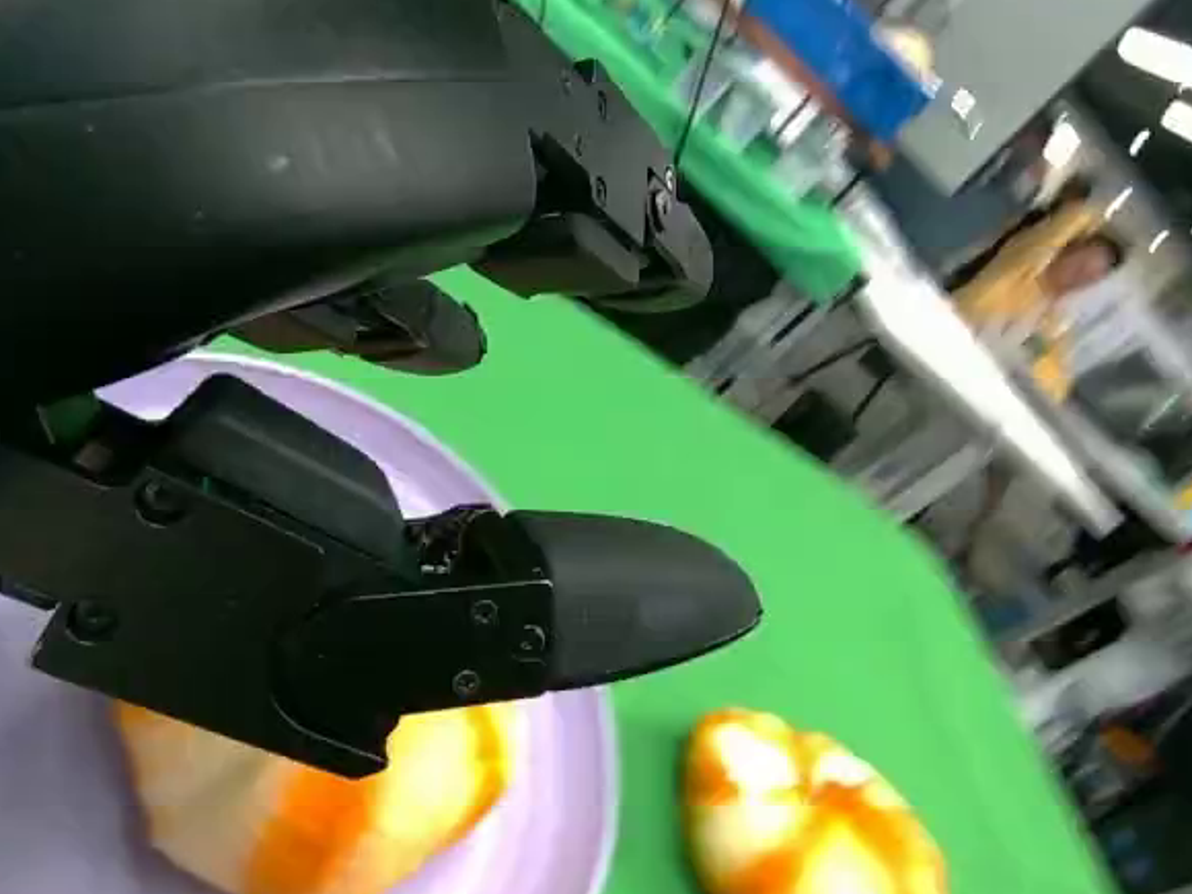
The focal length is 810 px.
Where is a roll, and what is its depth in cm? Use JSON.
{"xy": [305, 825], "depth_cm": 15.9}
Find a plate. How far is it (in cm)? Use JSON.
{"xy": [551, 825], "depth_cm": 23.4}
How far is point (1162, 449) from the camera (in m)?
2.432
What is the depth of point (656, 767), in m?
0.294
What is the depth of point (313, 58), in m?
0.066
